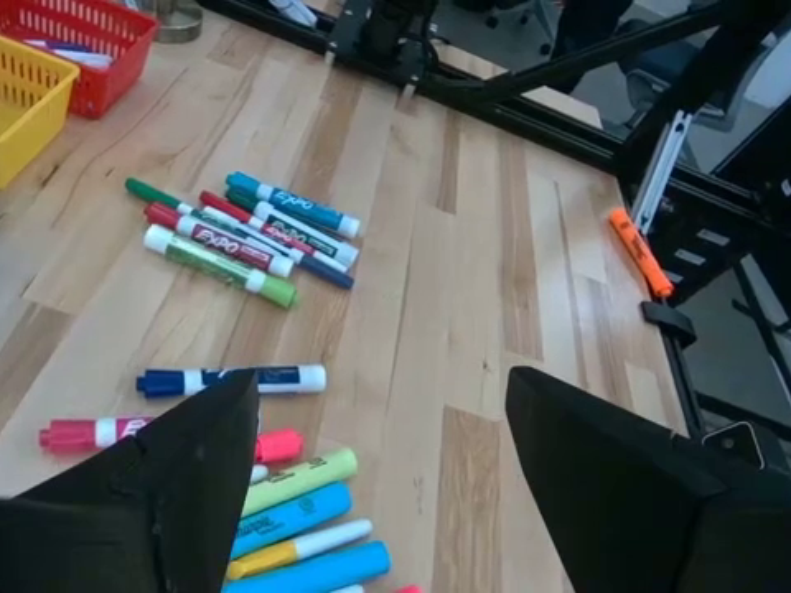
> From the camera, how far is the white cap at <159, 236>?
roughly 388mm
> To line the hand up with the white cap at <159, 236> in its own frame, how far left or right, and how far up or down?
left 142mm and down 32mm
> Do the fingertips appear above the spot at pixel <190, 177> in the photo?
no
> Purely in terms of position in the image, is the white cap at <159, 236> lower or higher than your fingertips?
higher
